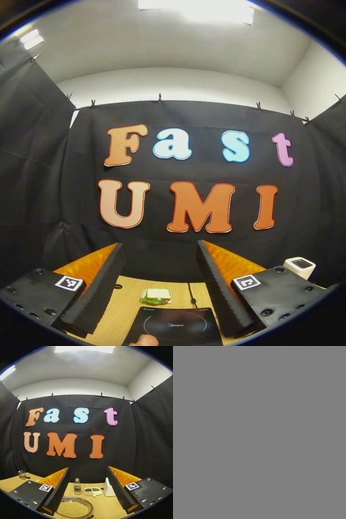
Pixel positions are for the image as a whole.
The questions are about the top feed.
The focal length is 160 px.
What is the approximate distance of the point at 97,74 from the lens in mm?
2031

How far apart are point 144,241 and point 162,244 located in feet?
0.343

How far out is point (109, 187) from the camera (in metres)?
0.858

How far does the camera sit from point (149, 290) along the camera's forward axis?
526mm

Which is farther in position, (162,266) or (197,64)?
(197,64)

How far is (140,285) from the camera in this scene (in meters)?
0.601

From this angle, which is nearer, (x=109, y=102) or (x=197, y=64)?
(x=109, y=102)

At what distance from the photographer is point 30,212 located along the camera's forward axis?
19.44 inches

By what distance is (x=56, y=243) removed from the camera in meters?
0.606

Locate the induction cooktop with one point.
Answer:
[174, 327]

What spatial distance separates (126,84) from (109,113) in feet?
4.425

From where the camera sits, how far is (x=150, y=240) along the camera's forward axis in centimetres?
77.3

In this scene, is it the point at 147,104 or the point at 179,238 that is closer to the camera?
the point at 179,238

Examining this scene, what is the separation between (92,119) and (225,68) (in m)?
2.391

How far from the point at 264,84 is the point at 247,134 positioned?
80.34 inches

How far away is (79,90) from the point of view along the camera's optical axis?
195.8 centimetres

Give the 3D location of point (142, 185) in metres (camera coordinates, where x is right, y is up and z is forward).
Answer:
(-0.167, -0.078, 0.844)

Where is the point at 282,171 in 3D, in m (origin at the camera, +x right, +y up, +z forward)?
(0.683, 0.017, 0.783)
